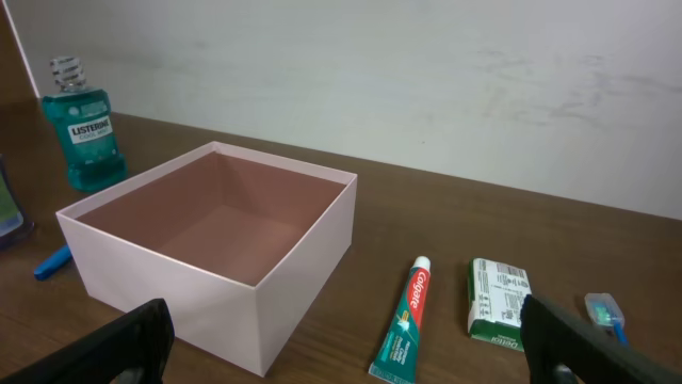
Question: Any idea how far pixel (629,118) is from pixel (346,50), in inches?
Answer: 17.0 inches

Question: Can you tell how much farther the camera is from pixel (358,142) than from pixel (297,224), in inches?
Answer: 8.1 inches

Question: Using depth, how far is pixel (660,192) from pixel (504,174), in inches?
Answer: 8.5 inches

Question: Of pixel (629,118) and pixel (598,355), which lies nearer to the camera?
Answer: Pixel (598,355)

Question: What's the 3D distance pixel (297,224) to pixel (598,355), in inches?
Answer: 15.2 inches

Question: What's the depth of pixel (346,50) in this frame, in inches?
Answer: 22.8 inches

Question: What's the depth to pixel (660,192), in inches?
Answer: 20.2 inches

